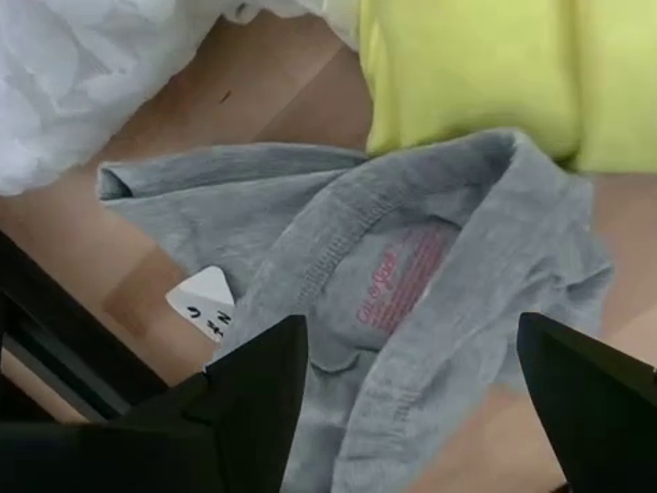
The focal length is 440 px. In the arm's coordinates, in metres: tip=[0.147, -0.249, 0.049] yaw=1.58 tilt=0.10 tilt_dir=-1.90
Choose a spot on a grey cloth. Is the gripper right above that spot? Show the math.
Grey cloth: at (405, 260)
Where the gripper would land: (411, 275)
Error right in the image ≈ -0.002 m
Error up in the image ≈ 0.005 m
Image right, in the arm's axes = (cos(yaw), sin(yaw)) = (cos(1.58), sin(1.58)) = (-0.009, 1.000)
Image up, in the arm's axes = (-sin(yaw), cos(yaw)) = (-1.000, -0.009)
Move = error right × image right + error up × image up = -0.002 × (-0.009, 1.000) + 0.005 × (-1.000, -0.009) = (-0.005, -0.002) m
New position = tip + move = (0.147, -0.249) + (-0.005, -0.002) = (0.142, -0.251) m
Distance to move = √((-0.005)² + (-0.002)²) = 0.005 m
Lined up (within 0.02 m)? 0.005 < 0.02, so yes
